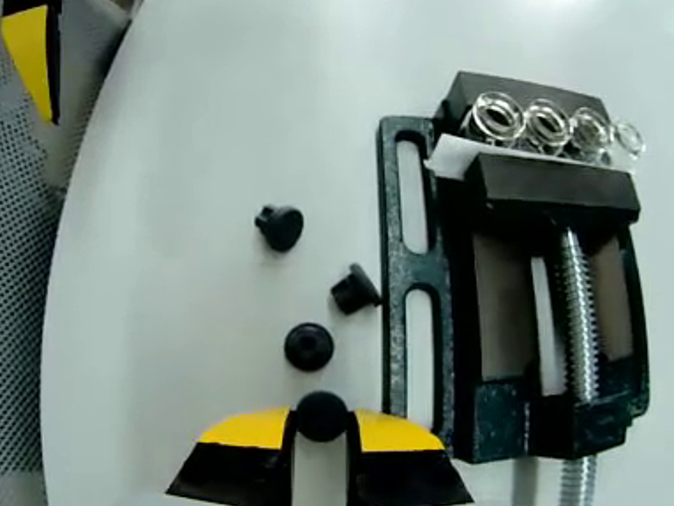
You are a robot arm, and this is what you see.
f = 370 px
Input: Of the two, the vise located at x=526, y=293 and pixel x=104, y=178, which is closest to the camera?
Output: The vise located at x=526, y=293
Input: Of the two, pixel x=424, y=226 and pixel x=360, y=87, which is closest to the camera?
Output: Pixel x=424, y=226
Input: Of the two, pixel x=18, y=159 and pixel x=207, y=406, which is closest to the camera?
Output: Pixel x=207, y=406
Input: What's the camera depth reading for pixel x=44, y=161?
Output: ~18.1 cm
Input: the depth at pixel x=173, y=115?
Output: ~17.6 cm
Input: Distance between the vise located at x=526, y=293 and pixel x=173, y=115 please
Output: ~18.7 cm
